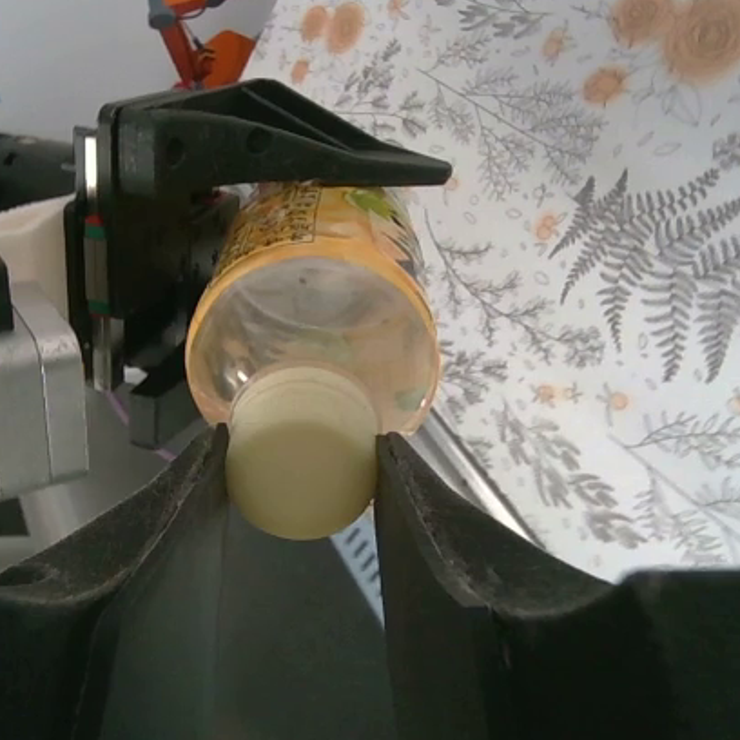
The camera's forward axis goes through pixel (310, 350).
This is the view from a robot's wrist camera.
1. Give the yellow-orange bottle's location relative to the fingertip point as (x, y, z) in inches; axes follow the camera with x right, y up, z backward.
(-0.1, 1.1, -0.9)
